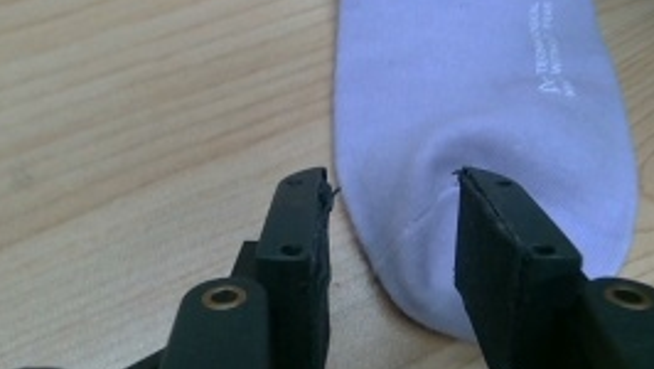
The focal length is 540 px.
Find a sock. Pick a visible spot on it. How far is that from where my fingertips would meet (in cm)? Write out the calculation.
Where the fingertips would meet: pixel (385, 217), depth ≈ 11.4 cm
Sock: pixel (478, 79), depth ≈ 14.4 cm
Forward = object depth − fingertip depth = 14.4 − 11.4 = 3.0 cm
Right of the fingertips ≈ 2.8 cm
Down from the fingertips ≈ -3.5 cm
Straight-line distance = √(forward² + right² + down²) = √(3.0² + 2.8² + (-3.5)²) = 5.4 cm
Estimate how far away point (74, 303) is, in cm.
11.9
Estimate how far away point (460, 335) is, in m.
0.115
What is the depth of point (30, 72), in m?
0.146
